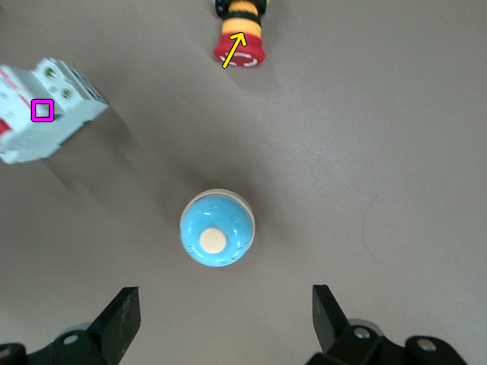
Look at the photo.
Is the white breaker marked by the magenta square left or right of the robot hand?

Looks like left.

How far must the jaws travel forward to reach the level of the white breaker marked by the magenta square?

Around 3.6cm to go.

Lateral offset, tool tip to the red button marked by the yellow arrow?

0.9cm right to line up with the red button marked by the yellow arrow.

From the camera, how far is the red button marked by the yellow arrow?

20.3cm, roughly.

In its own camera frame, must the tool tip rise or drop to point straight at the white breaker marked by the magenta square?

Up, as the camera sees it.

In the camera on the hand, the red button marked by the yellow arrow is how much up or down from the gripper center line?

Looks like 15.8cm up.

